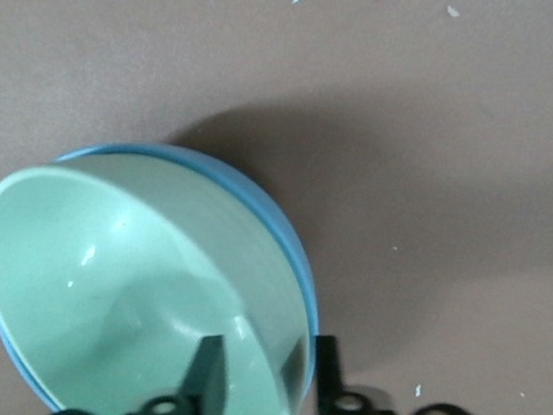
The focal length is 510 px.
Query: Does pointing the jaws straight at the green bowl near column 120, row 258 require an upward or a downward shift in the gripper camera image?
1. down
2. up
Result: 2. up
Query: Find the left/right offset of the green bowl relative to the tips of the gripper.
1. 6.5 centimetres right
2. 6.5 centimetres left
Result: 2. 6.5 centimetres left
Query: How far forward, along the gripper's axis, is the green bowl from the tips of the jaws?
1. 5.4 centimetres
2. 3.3 centimetres
3. 2.0 centimetres
Result: 1. 5.4 centimetres
